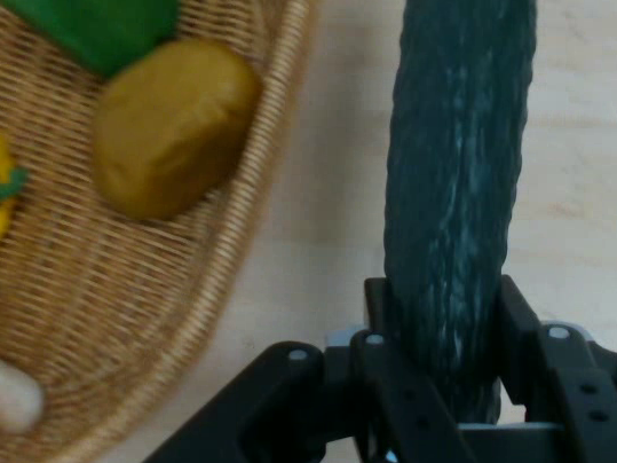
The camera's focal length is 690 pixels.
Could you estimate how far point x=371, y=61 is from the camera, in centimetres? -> It's roughly 37.7cm from the lens.
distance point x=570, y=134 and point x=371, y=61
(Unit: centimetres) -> About 11.1cm.
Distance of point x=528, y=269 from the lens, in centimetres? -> Approximately 33.0cm.
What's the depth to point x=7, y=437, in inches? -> Depth: 13.4in.
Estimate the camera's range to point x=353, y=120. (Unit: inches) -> 14.5in or so.
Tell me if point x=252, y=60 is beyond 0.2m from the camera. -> Yes.
